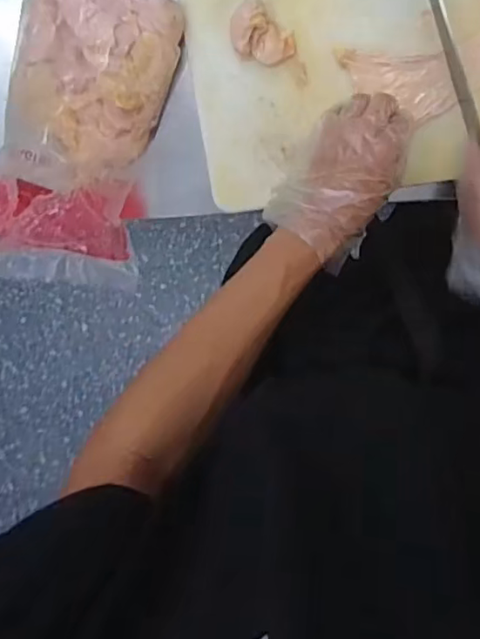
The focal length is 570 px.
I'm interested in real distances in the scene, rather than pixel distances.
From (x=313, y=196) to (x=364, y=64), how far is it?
146 mm

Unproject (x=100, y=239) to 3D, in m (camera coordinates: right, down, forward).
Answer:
(-0.128, -0.084, 0.544)

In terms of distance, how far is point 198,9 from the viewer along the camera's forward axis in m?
0.48

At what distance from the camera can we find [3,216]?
565 millimetres

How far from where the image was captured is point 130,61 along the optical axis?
0.49m

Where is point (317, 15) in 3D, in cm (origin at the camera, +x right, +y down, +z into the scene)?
(7.3, -29.4, 48.2)

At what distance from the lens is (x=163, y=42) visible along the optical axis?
19.27 inches

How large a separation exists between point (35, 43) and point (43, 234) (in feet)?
0.61

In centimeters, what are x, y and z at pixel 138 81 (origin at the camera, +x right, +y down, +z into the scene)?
(-9.5, -22.7, 50.2)

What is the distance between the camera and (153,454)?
0.41 metres

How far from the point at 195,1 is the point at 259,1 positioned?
6.1cm

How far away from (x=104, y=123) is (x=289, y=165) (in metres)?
0.18

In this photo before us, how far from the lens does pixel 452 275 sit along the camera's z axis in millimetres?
473

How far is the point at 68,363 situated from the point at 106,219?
1.20m

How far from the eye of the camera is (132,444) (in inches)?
16.01

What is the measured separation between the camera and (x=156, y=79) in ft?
1.66

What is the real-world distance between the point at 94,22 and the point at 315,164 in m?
0.24

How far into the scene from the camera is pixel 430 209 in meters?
0.63
